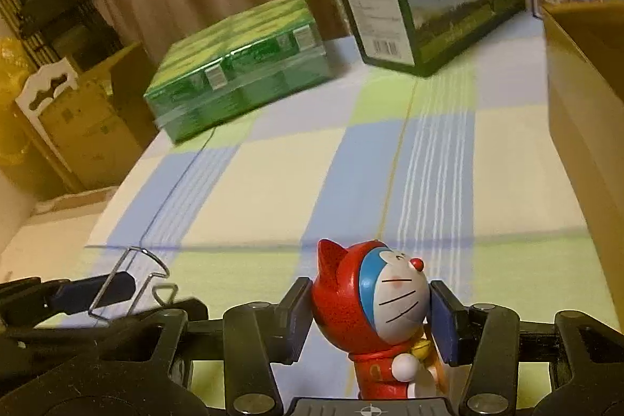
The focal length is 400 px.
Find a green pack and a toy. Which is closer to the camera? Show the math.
Green pack: pixel (265, 54), depth ≈ 50.3 cm
Toy: pixel (369, 292), depth ≈ 11.7 cm
Comparison: 11.7 < 50.3
Closer to the camera: toy
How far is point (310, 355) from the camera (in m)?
0.262
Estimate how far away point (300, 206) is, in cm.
38.0
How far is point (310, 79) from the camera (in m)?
0.543
